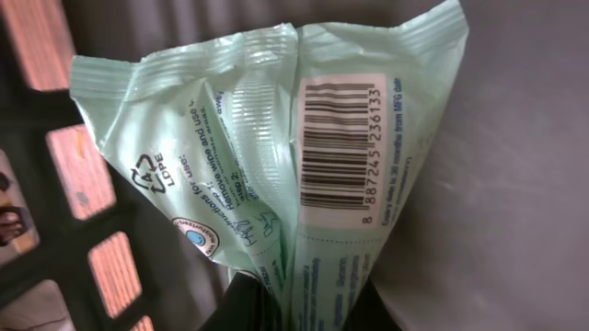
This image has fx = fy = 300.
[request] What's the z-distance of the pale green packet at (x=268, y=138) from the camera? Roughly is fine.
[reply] 0.07 meters.
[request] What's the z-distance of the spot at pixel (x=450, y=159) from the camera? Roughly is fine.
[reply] 0.09 meters.
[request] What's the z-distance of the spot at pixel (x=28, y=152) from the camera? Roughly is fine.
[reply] 0.07 meters.
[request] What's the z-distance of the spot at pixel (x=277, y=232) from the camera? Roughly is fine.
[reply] 0.08 meters.
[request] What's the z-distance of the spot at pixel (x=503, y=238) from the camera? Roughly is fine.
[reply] 0.09 meters.
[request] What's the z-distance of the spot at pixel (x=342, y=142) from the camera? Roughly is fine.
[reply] 0.07 meters.
